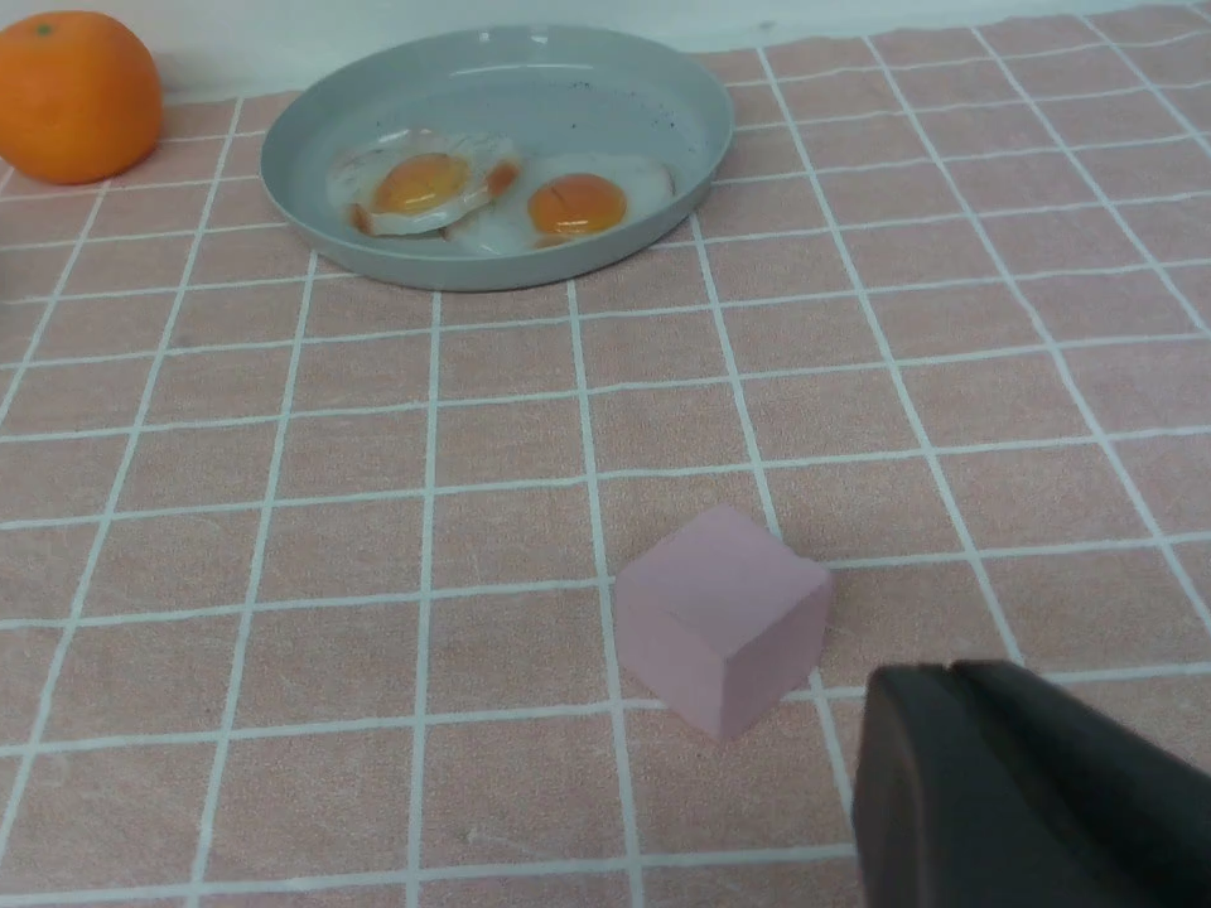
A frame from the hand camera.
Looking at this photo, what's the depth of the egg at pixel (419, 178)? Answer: around 17.6 inches
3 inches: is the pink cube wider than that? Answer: no
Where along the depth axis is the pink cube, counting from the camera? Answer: around 9.8 inches
